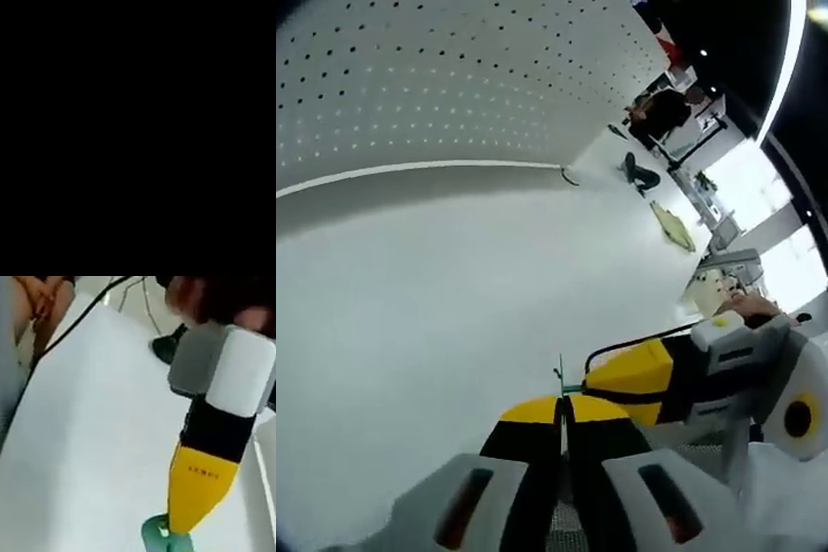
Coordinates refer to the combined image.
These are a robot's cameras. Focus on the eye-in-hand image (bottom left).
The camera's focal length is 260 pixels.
Q: Need to know if the surface at (196, 536) is further from the camera than the small green hook assembly at (164, 541).
A: Yes
Q: quick q: the white table at (91, 473) farther from cam than the surface at (115, 436)?
A: No
Q: How far is the surface at (95, 354) from me, looking through this camera in m? Leave out the unit.
A: 0.385
Q: please estimate depth for the surface at (89, 424)
Answer in m. Leave out the unit.
A: 0.305
Q: Check which of the surface at (120, 531) and the surface at (246, 367) is farther from the camera.
A: surface at (120, 531)
